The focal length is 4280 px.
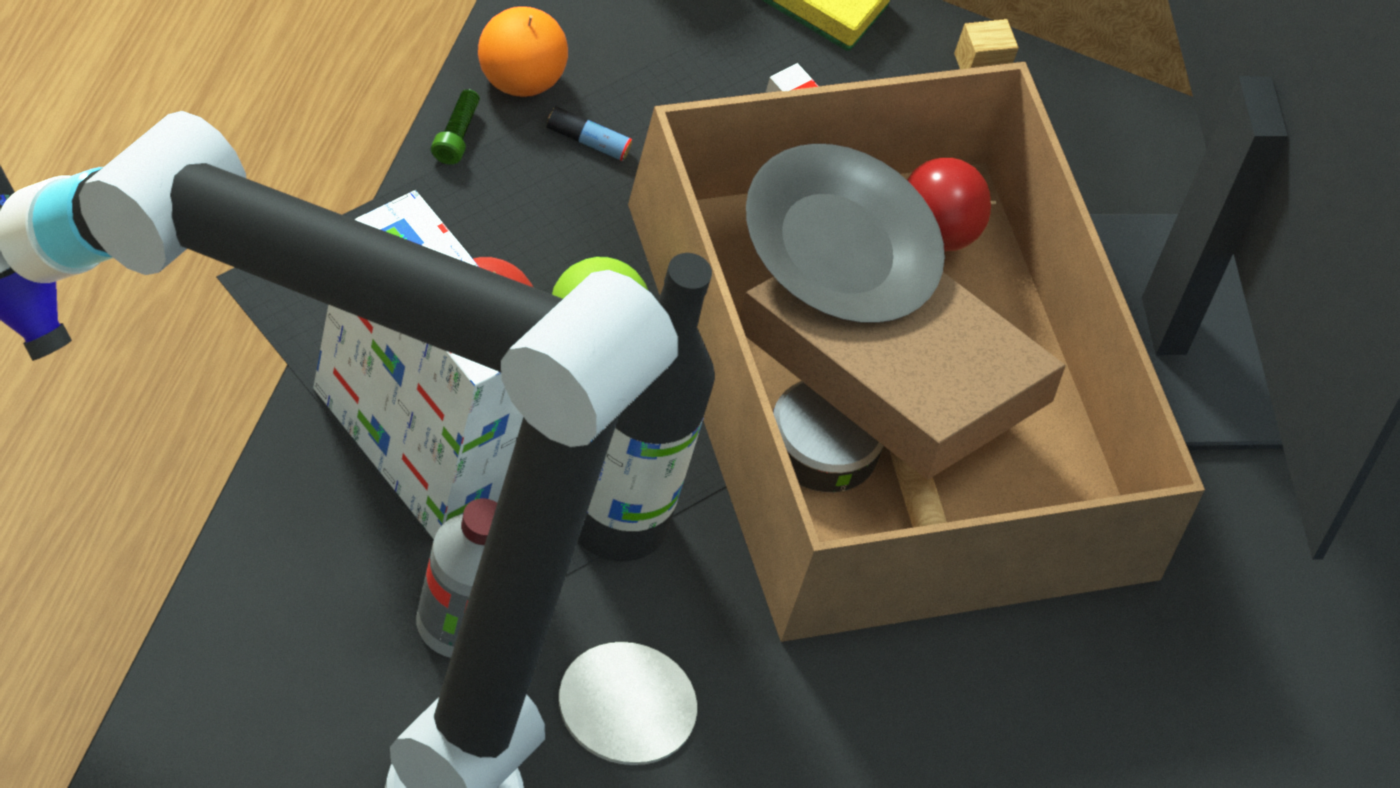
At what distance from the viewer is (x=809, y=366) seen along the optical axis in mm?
3124

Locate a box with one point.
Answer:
(911, 369)

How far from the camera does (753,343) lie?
10.567 ft

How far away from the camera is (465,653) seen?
274.8cm

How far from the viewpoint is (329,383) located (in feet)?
10.18

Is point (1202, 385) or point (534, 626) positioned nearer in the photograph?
point (534, 626)

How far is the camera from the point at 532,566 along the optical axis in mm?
2639

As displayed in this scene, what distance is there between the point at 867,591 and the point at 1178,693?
0.817ft

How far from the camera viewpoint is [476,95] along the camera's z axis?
129.68 inches

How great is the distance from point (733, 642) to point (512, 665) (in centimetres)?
36.1

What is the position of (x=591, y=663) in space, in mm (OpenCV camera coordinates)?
(-77, 191, 3031)

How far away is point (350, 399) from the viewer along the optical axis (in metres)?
3.08

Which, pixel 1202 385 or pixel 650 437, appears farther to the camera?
pixel 1202 385

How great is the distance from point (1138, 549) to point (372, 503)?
55.7 cm

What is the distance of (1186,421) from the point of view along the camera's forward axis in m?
3.24

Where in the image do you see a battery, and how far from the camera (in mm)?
(589, 133), 3293 mm

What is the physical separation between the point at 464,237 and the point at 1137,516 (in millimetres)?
557

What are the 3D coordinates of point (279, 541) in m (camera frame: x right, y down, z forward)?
(-0.300, 0.105, 3.048)

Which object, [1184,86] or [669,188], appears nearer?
[669,188]
